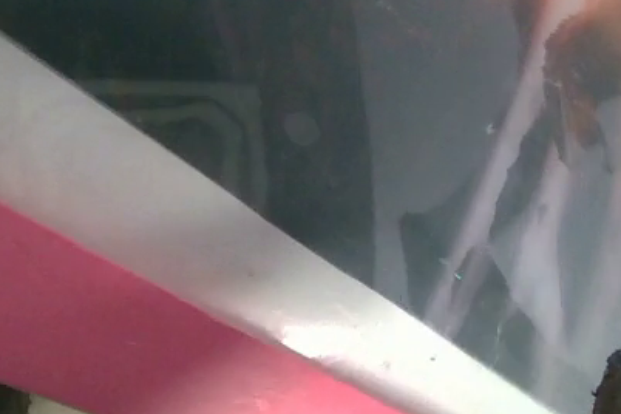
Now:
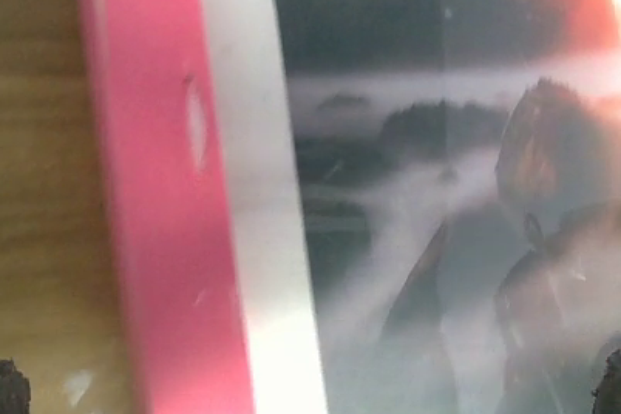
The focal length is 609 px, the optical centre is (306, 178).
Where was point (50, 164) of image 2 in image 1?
out of view
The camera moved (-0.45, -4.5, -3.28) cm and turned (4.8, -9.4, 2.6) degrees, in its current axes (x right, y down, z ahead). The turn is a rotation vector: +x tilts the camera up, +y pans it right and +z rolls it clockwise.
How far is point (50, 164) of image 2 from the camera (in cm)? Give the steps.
Match in image 1: out of view, so can't triangulate
Estimated depth ~ 12.4 cm
